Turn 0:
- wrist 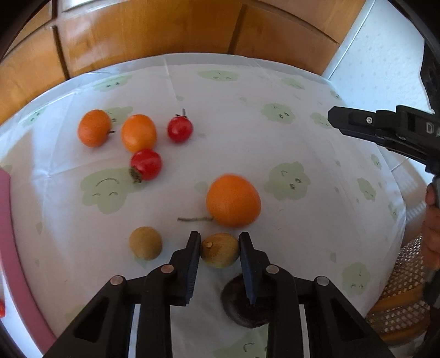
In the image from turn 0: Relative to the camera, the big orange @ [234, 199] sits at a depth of 0.11 meters.
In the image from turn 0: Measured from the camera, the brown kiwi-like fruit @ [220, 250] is 0.10 meters away.
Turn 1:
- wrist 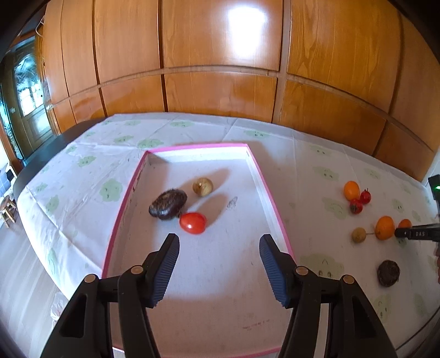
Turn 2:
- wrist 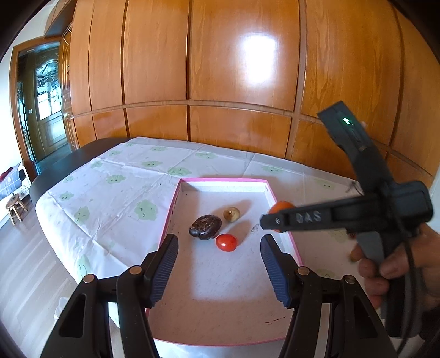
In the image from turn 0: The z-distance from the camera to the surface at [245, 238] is 0.11 meters.
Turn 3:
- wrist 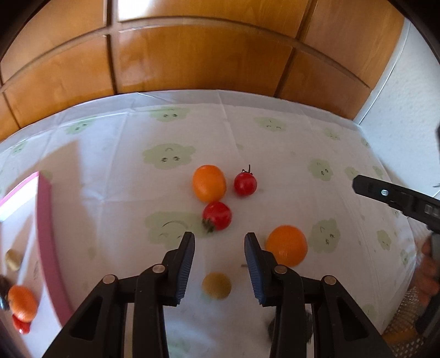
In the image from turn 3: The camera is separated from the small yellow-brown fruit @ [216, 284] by 0.12 meters.
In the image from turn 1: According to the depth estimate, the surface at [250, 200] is 0.24 meters from the camera.
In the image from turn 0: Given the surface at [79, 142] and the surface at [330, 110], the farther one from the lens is the surface at [79, 142].
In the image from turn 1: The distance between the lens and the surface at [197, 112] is 0.52 meters.
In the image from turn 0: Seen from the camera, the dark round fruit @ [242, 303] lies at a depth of 0.09 meters.
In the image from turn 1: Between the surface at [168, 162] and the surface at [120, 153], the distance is 0.14 meters.
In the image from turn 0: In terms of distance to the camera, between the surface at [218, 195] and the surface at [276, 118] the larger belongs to the surface at [276, 118].
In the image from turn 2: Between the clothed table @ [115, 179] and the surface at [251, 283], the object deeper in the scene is the clothed table @ [115, 179].
